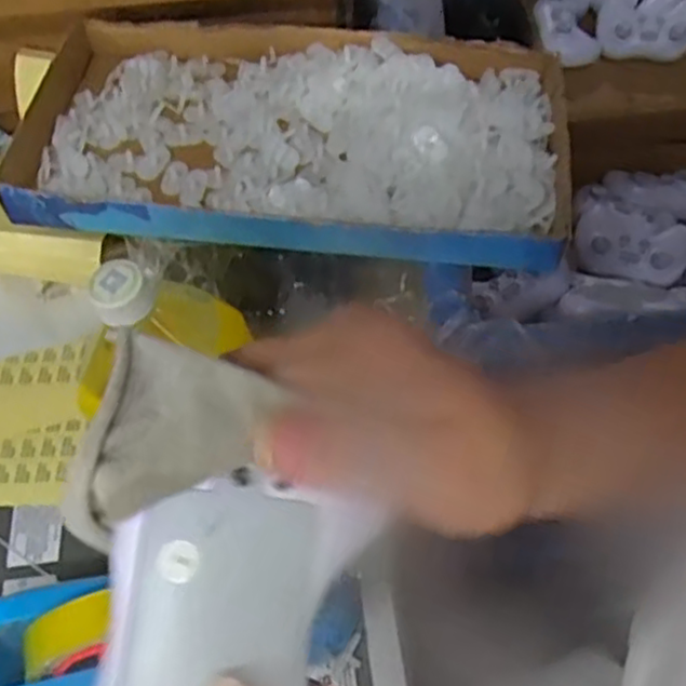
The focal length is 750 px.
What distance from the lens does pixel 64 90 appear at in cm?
56.1

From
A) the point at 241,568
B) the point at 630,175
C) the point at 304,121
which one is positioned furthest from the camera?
the point at 630,175

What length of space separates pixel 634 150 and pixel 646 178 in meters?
0.05

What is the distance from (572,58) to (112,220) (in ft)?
2.15

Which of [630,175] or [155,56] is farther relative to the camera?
[630,175]

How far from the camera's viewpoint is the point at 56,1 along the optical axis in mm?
550

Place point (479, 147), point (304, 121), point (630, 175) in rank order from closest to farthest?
point (479, 147)
point (304, 121)
point (630, 175)

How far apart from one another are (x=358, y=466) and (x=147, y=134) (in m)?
0.43

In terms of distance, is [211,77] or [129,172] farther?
[211,77]

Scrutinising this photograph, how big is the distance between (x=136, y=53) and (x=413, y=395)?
0.52 meters

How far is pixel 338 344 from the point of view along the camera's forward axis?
0.629 ft

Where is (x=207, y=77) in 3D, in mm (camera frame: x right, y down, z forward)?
(-106, -209, 587)

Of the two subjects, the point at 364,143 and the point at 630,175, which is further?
the point at 630,175

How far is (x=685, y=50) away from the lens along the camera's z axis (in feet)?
2.90

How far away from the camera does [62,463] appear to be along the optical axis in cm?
54.2

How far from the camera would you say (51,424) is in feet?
1.83

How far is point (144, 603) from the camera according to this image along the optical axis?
6.72 inches

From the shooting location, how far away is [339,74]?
1.816 ft

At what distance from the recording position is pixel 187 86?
1.882 feet

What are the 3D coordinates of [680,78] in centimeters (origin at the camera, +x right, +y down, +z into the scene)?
(39.6, -31.1, 88.9)

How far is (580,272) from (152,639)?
0.69 m

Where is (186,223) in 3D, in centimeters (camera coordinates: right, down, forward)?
(-10.0, -7.7, 47.9)

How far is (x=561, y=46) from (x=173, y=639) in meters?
0.89
